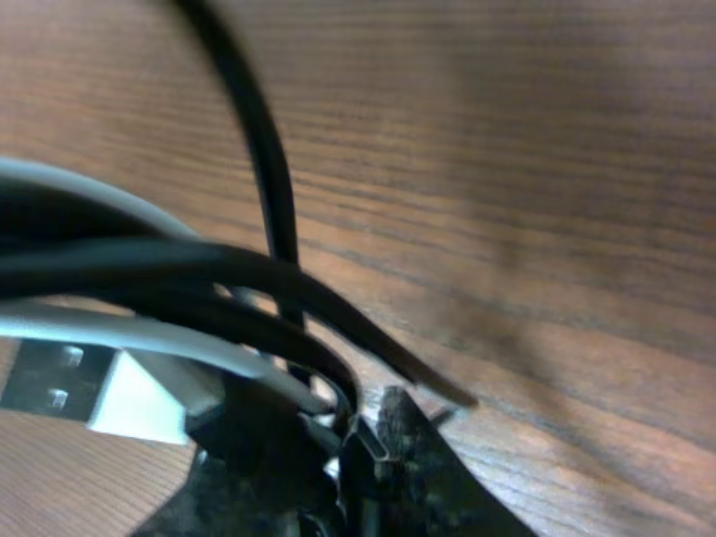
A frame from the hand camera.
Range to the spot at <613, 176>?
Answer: Looks like 6.9 in.
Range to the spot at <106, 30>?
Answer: Looks like 10.4 in.
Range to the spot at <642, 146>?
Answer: Looks like 6.8 in.
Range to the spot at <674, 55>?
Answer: Looks like 6.8 in.
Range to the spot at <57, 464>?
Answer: Looks like 9.6 in.
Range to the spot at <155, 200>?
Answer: Looks like 9.4 in.
